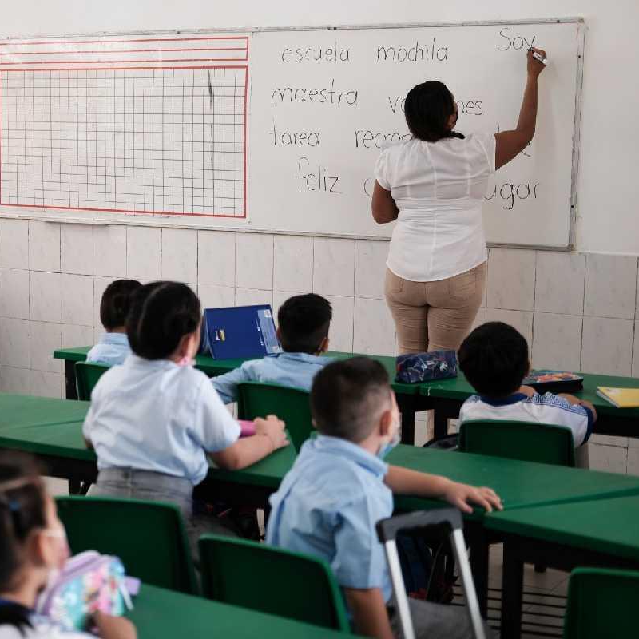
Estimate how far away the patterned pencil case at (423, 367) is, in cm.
416.8
